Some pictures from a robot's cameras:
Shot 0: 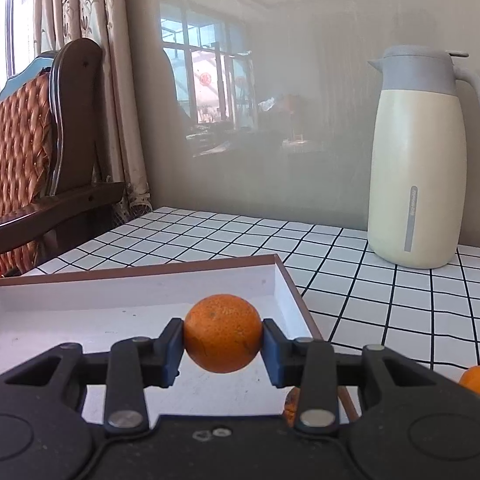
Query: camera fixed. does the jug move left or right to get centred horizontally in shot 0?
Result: left
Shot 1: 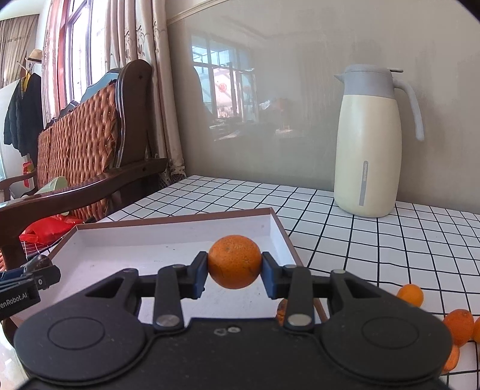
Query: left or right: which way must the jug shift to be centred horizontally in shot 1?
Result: left
